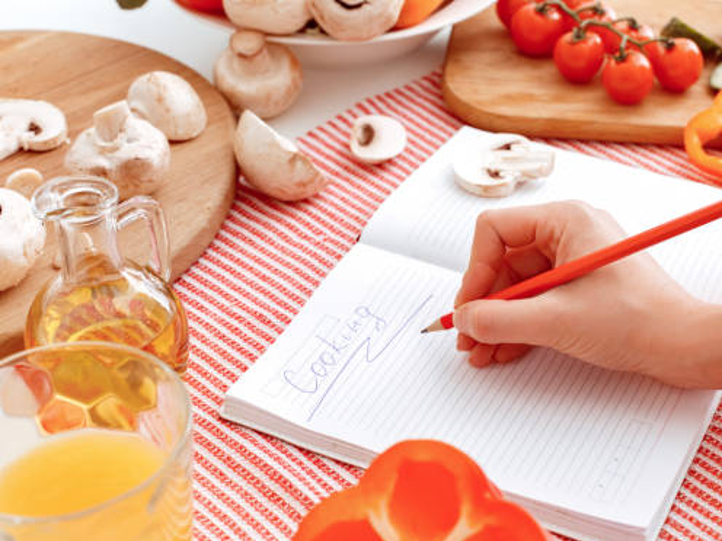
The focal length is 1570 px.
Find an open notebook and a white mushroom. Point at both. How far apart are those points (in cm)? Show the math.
Open notebook: at (524, 403), depth ≈ 69.2 cm
White mushroom: at (121, 151), depth ≈ 77.8 cm
Gap across the image ≈ 23.0 cm
Depth gap = 77.8 − 69.2 = 8.6 cm
Total distance = √(gap across the image² + depth gap²) = √(23.0² + 8.6²) = 24.6 cm
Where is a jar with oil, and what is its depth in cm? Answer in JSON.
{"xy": [105, 274], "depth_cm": 67.4}
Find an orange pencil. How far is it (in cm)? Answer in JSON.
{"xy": [625, 249], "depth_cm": 67.8}
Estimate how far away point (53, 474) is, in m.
0.578
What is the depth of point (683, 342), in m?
0.674
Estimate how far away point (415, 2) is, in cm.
89.0
